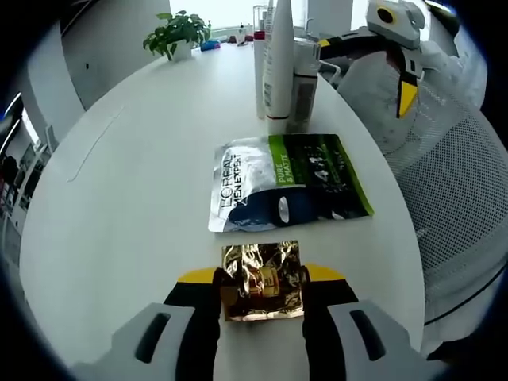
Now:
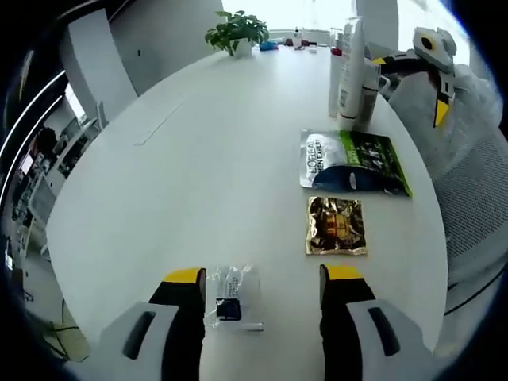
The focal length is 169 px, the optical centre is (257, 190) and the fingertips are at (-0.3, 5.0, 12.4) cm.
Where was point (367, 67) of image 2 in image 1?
[301, 48]
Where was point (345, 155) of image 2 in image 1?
[274, 173]
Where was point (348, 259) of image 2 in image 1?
[283, 322]
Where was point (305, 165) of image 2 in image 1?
[217, 196]
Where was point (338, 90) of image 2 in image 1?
[262, 85]
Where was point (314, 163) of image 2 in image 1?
[230, 192]
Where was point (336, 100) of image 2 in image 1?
[262, 97]
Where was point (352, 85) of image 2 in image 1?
[276, 75]
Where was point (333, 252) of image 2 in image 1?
[261, 316]
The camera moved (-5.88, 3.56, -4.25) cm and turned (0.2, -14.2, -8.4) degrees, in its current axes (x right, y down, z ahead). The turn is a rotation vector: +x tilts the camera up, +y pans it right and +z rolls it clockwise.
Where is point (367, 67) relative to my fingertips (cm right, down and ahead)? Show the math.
In image 1: (301, 48)
Lens distortion: too large to triangulate
Depth by eye ~ 14.3 cm
Right of the camera ~ 15.0 cm
Down from the camera ~ -16.8 cm
From the fingertips = (right, down, depth) - fingertips = (15.0, -16.8, 14.3) - (-0.3, 5.0, 12.4) = (15.3, -21.8, 1.9) cm
Between the fingers? no
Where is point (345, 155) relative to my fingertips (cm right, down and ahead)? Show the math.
In image 1: (274, 173)
Lens distortion: too large to triangulate
Depth by eye ~ 20.2 cm
Right of the camera ~ 11.9 cm
Down from the camera ~ -4.7 cm
From the fingertips = (right, down, depth) - fingertips = (11.9, -4.7, 20.2) - (-0.3, 5.0, 12.4) = (12.2, -9.7, 7.8) cm
Between the fingers? no
